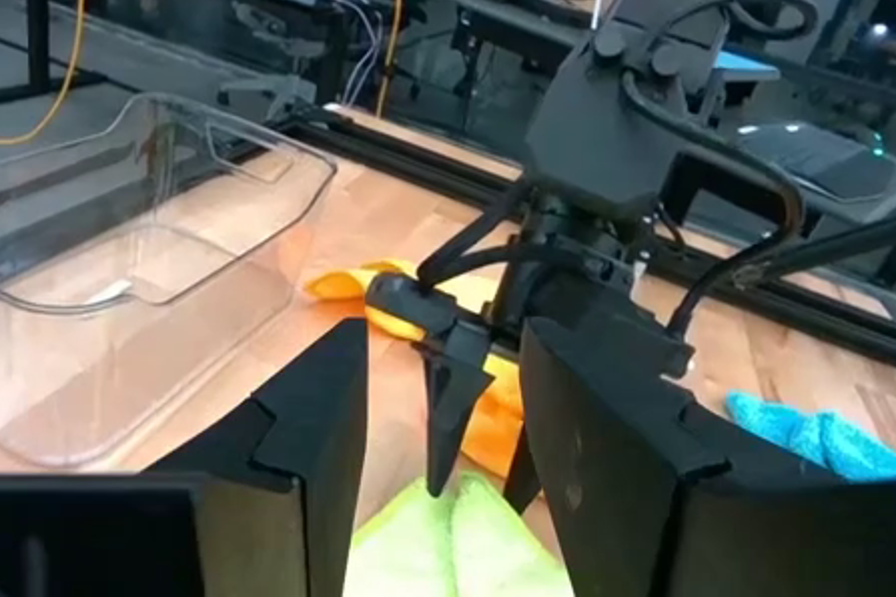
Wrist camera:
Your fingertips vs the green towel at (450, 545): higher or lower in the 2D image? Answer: higher
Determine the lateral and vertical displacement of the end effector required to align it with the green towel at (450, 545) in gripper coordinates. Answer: right 0.022 m, down 0.206 m
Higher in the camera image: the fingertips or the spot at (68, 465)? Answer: the fingertips
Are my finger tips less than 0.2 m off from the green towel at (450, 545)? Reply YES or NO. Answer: NO
